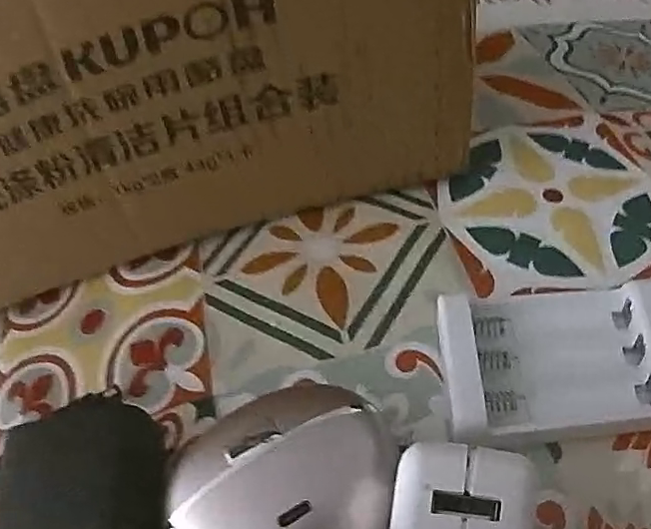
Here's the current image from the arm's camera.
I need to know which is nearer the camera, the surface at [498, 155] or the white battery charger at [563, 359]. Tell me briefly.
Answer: Should be the white battery charger at [563, 359].
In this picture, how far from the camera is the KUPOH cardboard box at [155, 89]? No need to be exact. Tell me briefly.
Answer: About 18 cm.
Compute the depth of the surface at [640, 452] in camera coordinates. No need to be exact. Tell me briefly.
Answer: Somewhere near 15 cm.
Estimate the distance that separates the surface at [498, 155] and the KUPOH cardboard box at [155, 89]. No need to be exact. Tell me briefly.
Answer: I'd say 14 cm.
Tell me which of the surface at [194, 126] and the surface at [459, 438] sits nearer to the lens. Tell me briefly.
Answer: The surface at [459, 438] is closer to the camera.
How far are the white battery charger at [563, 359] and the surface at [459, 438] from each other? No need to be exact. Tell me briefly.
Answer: I get 4 cm.
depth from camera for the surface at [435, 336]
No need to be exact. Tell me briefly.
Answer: Approximately 19 cm.
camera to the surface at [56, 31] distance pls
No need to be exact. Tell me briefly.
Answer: Looks like 16 cm.
